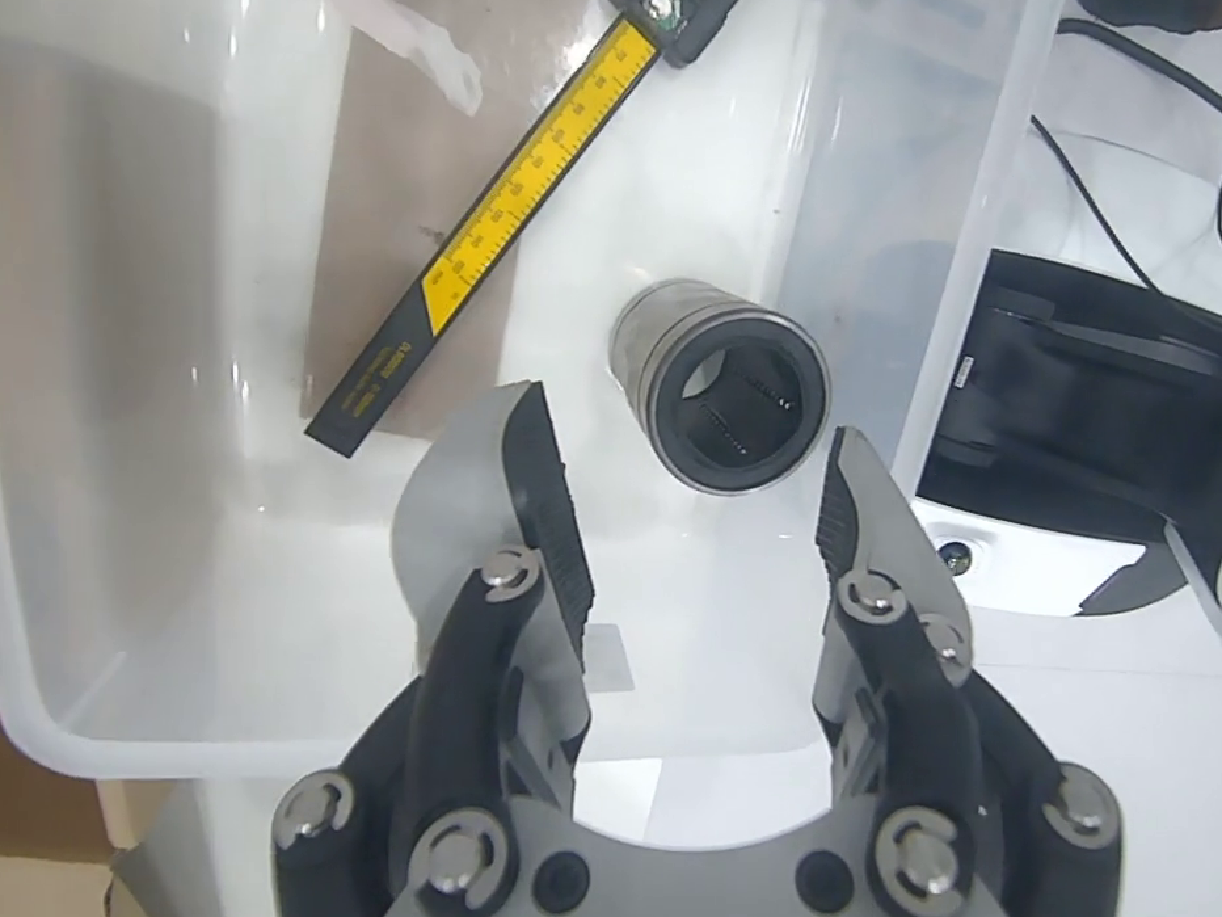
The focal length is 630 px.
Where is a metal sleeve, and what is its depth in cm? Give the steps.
Position in the image: (720, 388)
Endpoints: (640, 424), (804, 333)
Size in pixels = sqrt((804 - 640)^2 + (424 - 333)^2) = 188 px
Physical size: about 4.8 cm
Depth = focal length * physical size / size in pixels = 630 * 4.8 / 188 = 16.1 cm
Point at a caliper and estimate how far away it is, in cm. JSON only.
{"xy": [548, 150], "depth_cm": 18.7}
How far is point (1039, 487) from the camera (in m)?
0.817
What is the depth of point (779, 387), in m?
0.171
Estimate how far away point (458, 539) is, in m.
0.107
